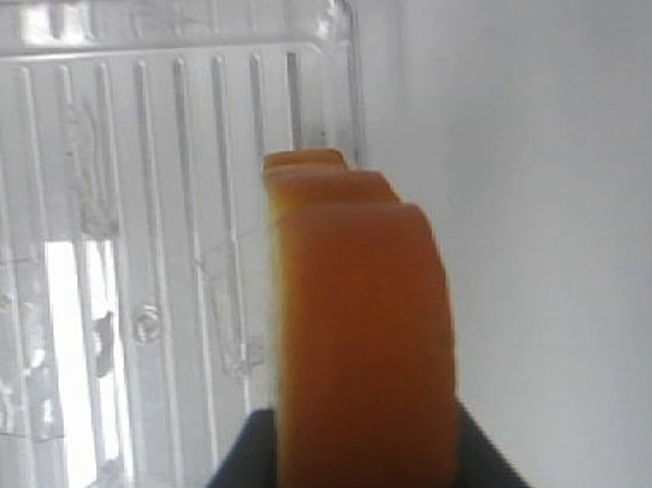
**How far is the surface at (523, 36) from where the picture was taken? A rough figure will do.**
About 25 centimetres.

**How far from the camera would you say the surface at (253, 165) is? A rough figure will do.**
Approximately 25 centimetres.

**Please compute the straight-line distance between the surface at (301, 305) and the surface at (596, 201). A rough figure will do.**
Approximately 19 centimetres.

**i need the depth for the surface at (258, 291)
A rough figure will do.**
Its depth is about 26 centimetres.

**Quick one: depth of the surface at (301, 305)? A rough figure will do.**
Close to 8 centimetres.

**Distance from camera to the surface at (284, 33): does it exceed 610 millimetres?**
Nope

